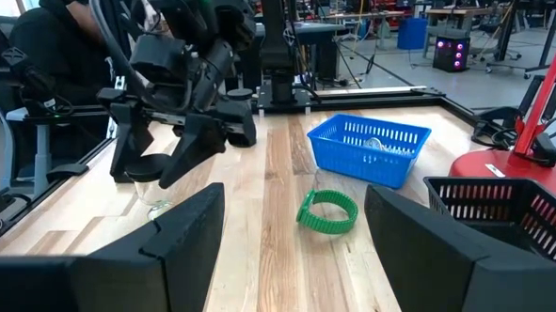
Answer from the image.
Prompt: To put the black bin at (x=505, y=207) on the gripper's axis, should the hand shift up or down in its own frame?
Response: Down.

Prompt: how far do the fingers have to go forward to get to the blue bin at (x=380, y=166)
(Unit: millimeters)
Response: Around 283 millimeters.

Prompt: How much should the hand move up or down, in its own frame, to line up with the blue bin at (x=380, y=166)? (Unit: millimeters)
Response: Down: 118 millimeters.

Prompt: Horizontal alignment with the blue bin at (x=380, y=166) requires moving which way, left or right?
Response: Right.

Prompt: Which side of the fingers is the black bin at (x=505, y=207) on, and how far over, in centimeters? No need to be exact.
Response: Right: 25 centimeters.

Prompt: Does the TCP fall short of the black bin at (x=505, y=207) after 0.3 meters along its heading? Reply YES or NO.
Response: NO.

